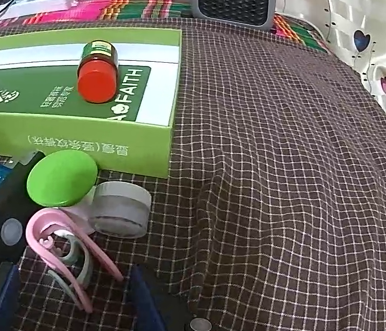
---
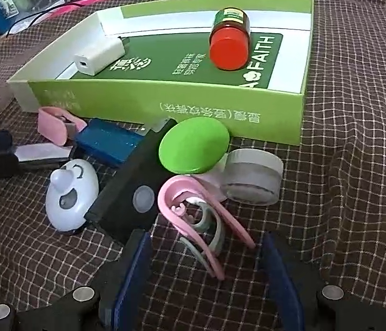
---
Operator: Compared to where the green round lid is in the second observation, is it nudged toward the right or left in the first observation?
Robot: Left.
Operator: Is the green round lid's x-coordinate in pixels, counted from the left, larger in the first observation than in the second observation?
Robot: No.
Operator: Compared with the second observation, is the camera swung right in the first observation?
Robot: Yes.
